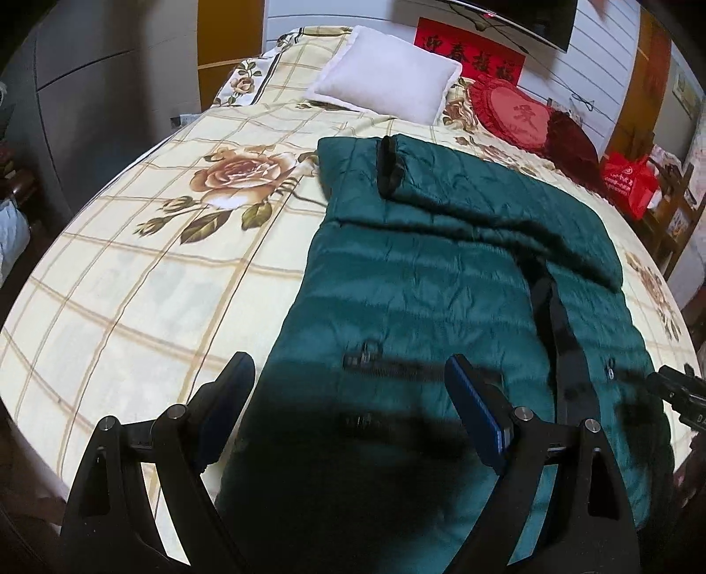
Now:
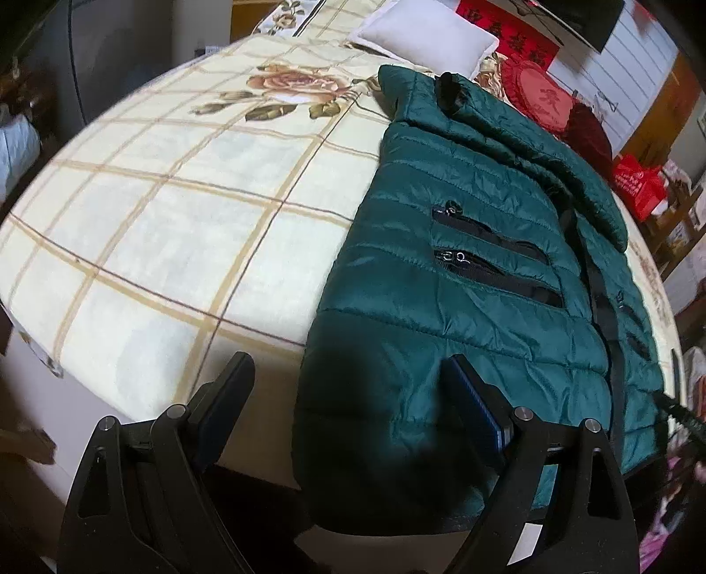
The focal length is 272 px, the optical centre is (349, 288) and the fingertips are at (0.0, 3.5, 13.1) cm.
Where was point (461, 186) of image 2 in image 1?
[391, 305]
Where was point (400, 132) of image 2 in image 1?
[325, 242]
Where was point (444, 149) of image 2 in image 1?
[375, 254]
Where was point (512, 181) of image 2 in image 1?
[467, 267]
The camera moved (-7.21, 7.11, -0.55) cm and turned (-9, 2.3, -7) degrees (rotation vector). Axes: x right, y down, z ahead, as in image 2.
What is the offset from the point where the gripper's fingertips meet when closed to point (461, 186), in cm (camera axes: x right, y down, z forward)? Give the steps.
Match in image 1: (391, 305)
Lens distortion: too large to triangulate
Estimated depth ≈ 20.5 cm
Right of the camera ≈ 9.5 cm
Down from the camera ≈ -8.6 cm
Offset = (right, down, depth) - fingertips = (9.5, -8.6, 20.5) - (0.0, 3.5, 13.1) = (9.5, -12.1, 7.4) cm
Is that point where the fingertips would close? no
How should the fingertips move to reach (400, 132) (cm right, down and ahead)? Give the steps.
Match in image 1: (325, 242)
Lens distortion: too large to triangulate
Estimated depth ≈ 22.7 cm
Right of the camera ≈ 5.0 cm
Down from the camera ≈ -15.0 cm
Offset = (right, down, depth) - fingertips = (5.0, -15.0, 22.7) - (0.0, 3.5, 13.1) = (5.0, -18.5, 9.6) cm
Is that point where the fingertips would close? no
